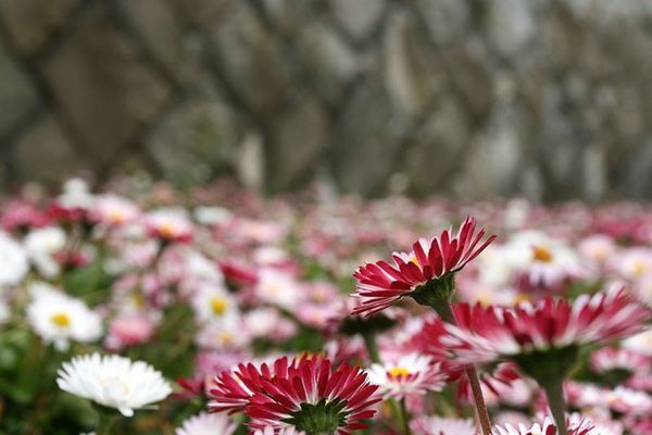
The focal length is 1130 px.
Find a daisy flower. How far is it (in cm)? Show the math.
Pixel: (541, 326)
Edge pixels: (441, 339), (648, 311)
Apparent span = √((648 - 441)² + (339 - 311)²) = 209 px
True span ≈ 4.6 cm
Distance from the camera = focal length × true span / apparent span = 1130 × 4.6 / 209 = 24.9 cm
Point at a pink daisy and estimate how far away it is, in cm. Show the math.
Pixel: (417, 266)
Edge pixels: (353, 310), (494, 236)
Apparent span = √((494 - 353)² + (310 - 236)²) = 159 px
True span ≈ 4.1 cm
Distance from the camera = focal length × true span / apparent span = 1130 × 4.1 / 159 = 29.1 cm
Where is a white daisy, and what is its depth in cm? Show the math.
Pixel: (113, 382)
Edge pixels: (59, 372), (171, 392)
Apparent span = √((171 - 59)² + (392 - 372)²) = 114 px
True span ≈ 3.4 cm
Distance from the camera = focal length × true span / apparent span = 1130 × 3.4 / 114 = 33.7 cm
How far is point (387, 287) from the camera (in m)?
0.290
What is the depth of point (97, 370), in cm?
33.5
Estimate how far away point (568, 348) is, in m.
0.251
